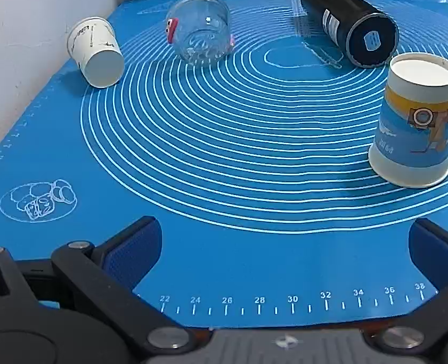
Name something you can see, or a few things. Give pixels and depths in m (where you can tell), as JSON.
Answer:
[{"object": "blue mat", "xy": [264, 226], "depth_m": 0.275}, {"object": "printed paper cup", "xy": [417, 123], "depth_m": 0.247}, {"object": "small white paper cup", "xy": [95, 50], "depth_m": 0.425}, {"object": "clear glass jar", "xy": [201, 36]}, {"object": "black cylinder", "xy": [350, 27], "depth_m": 0.391}]

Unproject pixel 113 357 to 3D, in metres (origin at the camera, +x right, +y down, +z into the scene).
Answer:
(-0.019, 0.029, 0.060)

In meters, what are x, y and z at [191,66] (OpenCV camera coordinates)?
(-0.041, -0.138, 0.472)

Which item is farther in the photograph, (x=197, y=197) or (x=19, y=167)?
(x=19, y=167)

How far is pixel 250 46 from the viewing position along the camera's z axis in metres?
0.494

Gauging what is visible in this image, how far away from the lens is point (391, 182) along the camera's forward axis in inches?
11.24

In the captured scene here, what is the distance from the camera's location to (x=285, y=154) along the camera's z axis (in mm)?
330

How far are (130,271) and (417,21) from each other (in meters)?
0.571

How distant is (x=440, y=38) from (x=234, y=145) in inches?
13.64

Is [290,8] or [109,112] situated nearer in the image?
[109,112]

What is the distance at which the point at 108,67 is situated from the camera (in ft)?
1.455

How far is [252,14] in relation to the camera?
58.3cm

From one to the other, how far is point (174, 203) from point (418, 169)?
18.6 centimetres

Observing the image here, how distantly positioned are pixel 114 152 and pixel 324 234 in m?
0.207

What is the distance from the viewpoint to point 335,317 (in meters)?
0.215

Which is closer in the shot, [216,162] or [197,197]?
[197,197]

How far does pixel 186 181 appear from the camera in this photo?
32.1cm

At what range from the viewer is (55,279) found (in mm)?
95
